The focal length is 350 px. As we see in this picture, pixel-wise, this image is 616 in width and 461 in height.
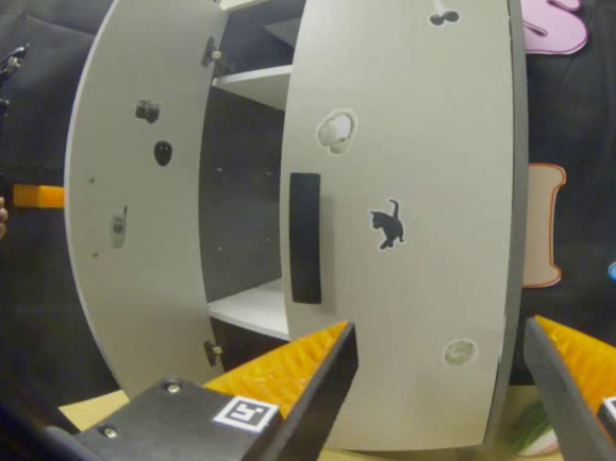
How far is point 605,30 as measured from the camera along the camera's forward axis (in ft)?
1.373

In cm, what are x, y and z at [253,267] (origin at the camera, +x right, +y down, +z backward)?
(-12.0, 8.9, -72.7)

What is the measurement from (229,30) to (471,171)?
1.708 ft

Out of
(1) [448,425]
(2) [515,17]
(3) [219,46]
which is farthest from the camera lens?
(3) [219,46]

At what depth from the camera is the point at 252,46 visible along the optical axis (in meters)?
0.592

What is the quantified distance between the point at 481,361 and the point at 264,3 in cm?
71.9

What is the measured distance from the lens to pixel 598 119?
0.494 metres

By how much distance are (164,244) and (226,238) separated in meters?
0.154

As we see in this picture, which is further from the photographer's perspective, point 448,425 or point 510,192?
point 448,425

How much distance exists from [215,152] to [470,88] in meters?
0.442

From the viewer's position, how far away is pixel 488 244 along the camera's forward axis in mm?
344

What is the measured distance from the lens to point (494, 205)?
335mm

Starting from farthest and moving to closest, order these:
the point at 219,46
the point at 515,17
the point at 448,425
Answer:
the point at 219,46 → the point at 448,425 → the point at 515,17

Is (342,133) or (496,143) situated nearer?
(496,143)

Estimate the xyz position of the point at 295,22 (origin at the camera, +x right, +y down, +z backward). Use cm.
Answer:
(-6.3, -44.6, -55.9)

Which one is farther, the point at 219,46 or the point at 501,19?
the point at 219,46

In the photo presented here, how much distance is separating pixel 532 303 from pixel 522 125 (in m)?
0.574

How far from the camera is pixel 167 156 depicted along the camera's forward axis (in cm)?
49.3

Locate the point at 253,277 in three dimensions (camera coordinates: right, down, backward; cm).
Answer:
(-12.1, 11.5, -72.7)

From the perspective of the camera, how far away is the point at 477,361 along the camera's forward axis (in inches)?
14.66

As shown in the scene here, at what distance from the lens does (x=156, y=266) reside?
502 mm

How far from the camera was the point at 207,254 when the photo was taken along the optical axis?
0.611 m

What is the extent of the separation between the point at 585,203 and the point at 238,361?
85.5cm
